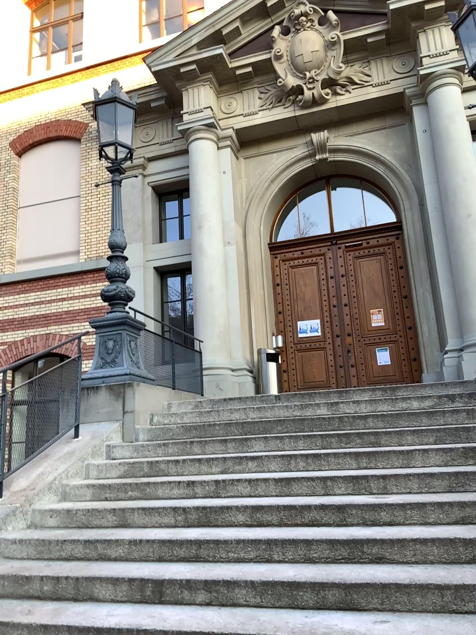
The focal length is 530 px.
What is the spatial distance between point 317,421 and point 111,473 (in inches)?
71.3

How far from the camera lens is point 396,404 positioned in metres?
4.70

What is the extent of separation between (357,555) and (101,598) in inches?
54.6

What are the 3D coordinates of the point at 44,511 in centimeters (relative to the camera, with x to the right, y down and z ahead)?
(-140, 146, 384)

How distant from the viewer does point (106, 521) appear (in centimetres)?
360

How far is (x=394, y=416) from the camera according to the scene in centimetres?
449

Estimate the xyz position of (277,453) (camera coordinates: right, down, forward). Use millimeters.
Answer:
(326, 1146, 4223)

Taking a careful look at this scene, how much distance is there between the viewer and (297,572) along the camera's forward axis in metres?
2.67

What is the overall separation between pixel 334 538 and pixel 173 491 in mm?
1338

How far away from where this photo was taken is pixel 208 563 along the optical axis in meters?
2.94

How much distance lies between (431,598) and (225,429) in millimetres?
2657

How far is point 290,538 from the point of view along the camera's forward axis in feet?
10.0

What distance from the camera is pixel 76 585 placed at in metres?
2.94

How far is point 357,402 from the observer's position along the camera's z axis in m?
4.94

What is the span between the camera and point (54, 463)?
4320mm

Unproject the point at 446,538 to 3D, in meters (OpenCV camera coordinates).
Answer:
(1.12, 1.22, 2.82)
